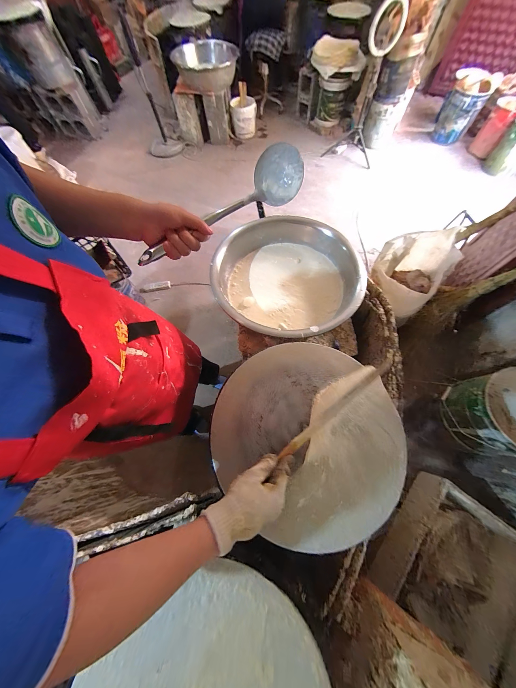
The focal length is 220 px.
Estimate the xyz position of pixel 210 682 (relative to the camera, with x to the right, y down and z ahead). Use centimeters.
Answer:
(-6.9, 48.8, 31.7)

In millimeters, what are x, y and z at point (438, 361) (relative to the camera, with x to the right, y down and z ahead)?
(1195, 114, 1452)

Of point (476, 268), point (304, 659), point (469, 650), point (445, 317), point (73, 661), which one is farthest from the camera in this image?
point (476, 268)

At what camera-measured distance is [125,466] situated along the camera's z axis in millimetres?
1220

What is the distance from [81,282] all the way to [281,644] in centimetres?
58.4

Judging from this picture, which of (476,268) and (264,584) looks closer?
(264,584)

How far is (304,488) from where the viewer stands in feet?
1.329

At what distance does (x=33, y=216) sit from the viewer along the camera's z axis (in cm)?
21.5

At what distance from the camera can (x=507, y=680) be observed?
670 millimetres

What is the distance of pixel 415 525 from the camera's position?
34.06 inches

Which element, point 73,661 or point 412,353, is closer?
point 73,661

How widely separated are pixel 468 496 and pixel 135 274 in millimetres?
2343

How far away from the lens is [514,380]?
2.792 feet

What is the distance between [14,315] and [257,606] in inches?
20.36

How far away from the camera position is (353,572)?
0.500 metres

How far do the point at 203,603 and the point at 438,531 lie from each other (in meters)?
1.006

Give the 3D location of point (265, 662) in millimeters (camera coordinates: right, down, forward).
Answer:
(11, 465, 321)

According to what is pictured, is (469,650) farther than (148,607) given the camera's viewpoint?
Yes

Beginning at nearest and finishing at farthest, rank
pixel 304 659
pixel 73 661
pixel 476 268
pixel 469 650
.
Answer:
pixel 73 661
pixel 304 659
pixel 469 650
pixel 476 268

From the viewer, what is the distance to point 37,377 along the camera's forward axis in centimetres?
21.5

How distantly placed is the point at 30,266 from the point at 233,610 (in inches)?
21.41

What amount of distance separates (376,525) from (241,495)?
25.0 cm

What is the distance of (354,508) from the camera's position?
39.0 centimetres
